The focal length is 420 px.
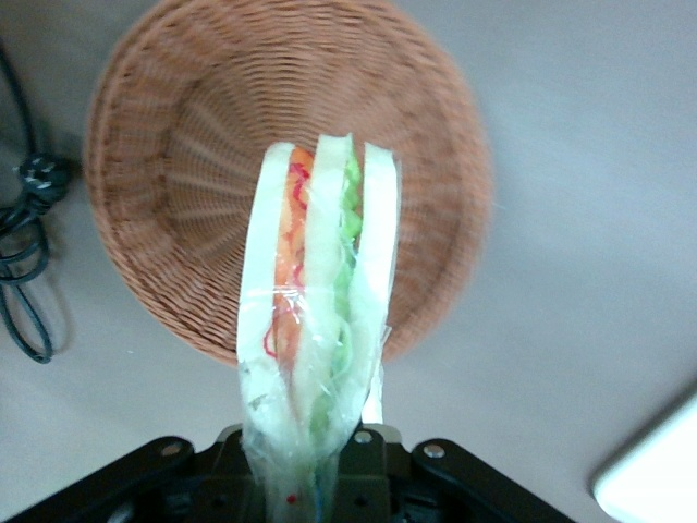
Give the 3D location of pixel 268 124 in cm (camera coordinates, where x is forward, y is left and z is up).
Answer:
(32.8, 6.5, 11.1)

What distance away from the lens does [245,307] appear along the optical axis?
0.368ft

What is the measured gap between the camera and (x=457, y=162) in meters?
0.287

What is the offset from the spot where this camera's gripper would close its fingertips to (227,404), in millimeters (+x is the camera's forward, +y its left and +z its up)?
(281, 119, -93)

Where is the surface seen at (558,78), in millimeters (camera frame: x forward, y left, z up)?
(301, -148, 135)

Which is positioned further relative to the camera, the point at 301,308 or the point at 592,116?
the point at 592,116

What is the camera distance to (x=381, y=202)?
124 millimetres

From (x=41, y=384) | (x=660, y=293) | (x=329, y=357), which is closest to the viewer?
(x=329, y=357)

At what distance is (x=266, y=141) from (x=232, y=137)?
0.091 feet

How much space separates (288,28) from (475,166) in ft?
0.524

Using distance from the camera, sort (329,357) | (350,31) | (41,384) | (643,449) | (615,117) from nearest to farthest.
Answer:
1. (329,357)
2. (350,31)
3. (615,117)
4. (643,449)
5. (41,384)

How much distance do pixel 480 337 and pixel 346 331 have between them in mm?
300

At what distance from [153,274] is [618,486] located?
48.8cm

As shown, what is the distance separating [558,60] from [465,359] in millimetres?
254

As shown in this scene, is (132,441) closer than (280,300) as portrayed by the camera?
No

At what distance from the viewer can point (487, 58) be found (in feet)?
0.990

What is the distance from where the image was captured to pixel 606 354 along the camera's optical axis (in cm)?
37.6

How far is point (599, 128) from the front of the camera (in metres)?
0.310

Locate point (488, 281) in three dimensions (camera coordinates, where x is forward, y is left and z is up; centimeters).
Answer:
(36.4, -11.8, -1.3)

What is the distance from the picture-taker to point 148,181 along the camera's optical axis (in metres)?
0.345

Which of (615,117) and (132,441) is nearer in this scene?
(615,117)

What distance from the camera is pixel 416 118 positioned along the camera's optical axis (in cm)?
30.7

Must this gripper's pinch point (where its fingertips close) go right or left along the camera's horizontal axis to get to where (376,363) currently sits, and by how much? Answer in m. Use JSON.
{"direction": "right", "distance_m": 0.019}

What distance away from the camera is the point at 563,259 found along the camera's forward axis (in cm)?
34.9

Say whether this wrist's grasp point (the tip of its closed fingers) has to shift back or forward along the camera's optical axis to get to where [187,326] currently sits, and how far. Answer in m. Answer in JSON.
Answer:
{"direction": "forward", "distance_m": 0.193}

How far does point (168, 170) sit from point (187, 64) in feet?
0.284

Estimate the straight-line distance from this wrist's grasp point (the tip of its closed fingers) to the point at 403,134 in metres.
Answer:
0.223
